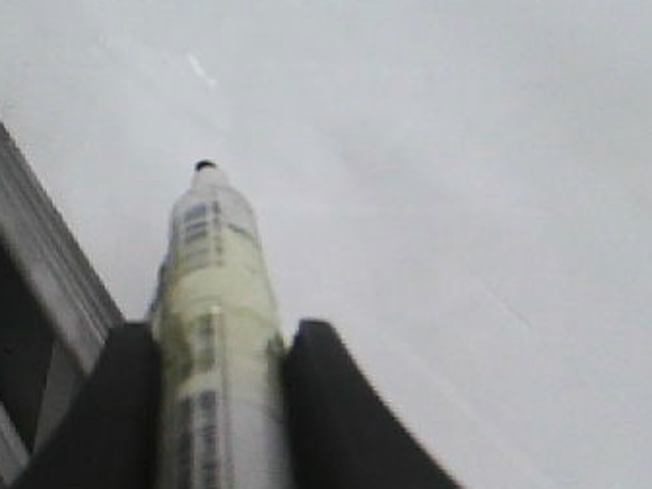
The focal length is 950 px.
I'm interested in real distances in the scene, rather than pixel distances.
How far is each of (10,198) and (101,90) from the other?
0.044m

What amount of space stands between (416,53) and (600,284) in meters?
0.075

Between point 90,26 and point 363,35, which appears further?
point 90,26

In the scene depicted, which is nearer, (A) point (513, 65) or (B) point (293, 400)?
(B) point (293, 400)

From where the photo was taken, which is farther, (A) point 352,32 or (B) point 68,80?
(B) point 68,80

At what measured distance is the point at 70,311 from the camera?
27.6 centimetres

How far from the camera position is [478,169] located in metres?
0.249

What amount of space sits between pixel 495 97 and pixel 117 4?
123mm

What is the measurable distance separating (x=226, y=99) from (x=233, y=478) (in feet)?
0.647

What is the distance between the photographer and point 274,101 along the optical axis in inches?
10.61

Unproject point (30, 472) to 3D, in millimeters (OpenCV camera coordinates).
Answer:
(-25, 19, 82)

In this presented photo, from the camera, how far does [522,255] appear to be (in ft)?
0.798

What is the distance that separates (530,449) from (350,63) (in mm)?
109

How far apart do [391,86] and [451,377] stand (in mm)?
77

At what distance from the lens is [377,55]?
0.261 metres

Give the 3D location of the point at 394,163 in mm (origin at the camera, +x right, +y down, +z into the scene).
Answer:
(18, -22, 256)

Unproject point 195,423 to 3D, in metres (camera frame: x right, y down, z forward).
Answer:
(-0.013, 0.017, 0.095)

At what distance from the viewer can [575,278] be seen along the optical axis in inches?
9.41

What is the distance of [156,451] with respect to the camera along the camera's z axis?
0.094 metres

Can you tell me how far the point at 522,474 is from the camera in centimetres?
24.0

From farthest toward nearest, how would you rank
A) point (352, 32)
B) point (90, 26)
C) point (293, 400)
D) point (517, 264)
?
point (90, 26) → point (352, 32) → point (517, 264) → point (293, 400)

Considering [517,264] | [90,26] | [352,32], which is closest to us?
[517,264]

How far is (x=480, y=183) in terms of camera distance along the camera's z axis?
0.814 ft
